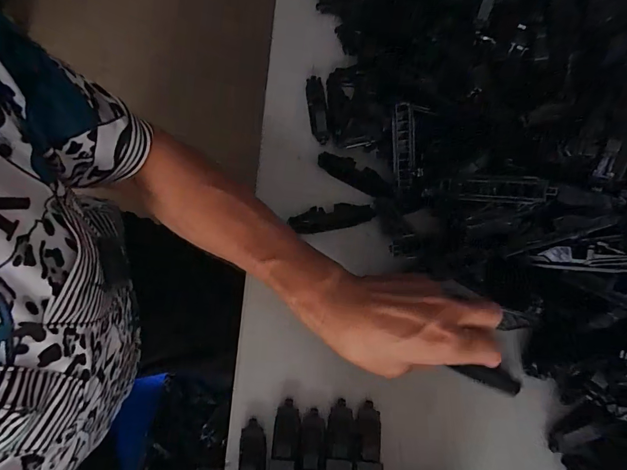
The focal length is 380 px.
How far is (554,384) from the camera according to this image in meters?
0.284

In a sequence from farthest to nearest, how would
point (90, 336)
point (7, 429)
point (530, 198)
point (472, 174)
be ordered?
1. point (472, 174)
2. point (530, 198)
3. point (90, 336)
4. point (7, 429)

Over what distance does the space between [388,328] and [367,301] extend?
0.074 ft

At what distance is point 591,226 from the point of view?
0.273 m

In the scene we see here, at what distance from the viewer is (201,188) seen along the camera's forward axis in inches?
11.40

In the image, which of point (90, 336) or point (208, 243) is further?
point (208, 243)

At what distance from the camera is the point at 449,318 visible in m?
0.241

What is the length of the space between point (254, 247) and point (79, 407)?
0.149 metres

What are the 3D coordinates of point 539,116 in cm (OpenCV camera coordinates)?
(16.3, -8.6, 27.1)

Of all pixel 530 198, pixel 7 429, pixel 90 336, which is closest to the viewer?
pixel 7 429

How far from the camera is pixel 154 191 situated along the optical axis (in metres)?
0.297

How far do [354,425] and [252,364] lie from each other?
9.1 cm

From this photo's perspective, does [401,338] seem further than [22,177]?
Yes

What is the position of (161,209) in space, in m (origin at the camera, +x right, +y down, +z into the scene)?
(-0.124, -0.021, 0.306)

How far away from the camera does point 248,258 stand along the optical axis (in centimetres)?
27.7

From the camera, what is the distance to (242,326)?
312 millimetres

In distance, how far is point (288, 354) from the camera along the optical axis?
30.8cm

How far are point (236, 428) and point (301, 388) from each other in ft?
0.188

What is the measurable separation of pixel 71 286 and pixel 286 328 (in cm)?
16.0

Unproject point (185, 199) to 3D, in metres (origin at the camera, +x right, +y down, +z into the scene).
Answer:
(-0.099, -0.028, 0.291)

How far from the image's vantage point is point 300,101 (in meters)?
0.400

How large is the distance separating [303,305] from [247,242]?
6.2 centimetres

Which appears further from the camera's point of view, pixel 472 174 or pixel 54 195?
pixel 472 174
